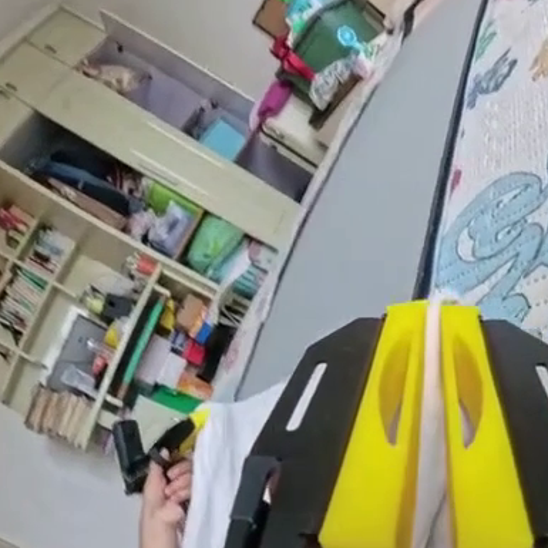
Along the viewing direction, how far away is the point at (275, 174), in feet?
About 20.4 feet
I want to know how far the point at (94, 352) is from the camera. Measure in feet.
About 16.3 feet
Is the point at (128, 541) further back in the scene than the point at (291, 175)?
No
need distance the point at (291, 175) to the point at (141, 239)
Measure in feet.
About 8.0 feet
Report the depth value at the point at (219, 69). Measure in feet.
About 17.6 feet
how far away is the point at (141, 239) from the camera in this shot
Measure in feet.
About 17.1 feet
